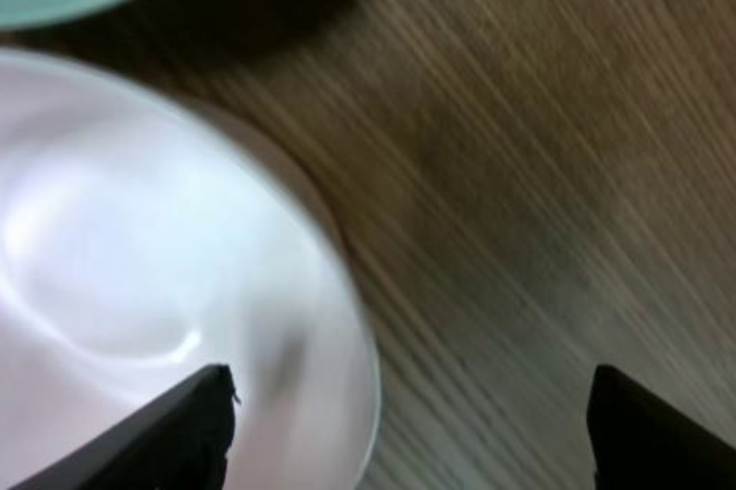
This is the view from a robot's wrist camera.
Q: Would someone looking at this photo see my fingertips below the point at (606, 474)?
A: no
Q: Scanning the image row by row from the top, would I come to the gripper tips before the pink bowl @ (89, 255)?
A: no
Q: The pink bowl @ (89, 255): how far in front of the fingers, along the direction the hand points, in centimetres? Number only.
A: 4.7
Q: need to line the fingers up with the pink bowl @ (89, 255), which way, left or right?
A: left
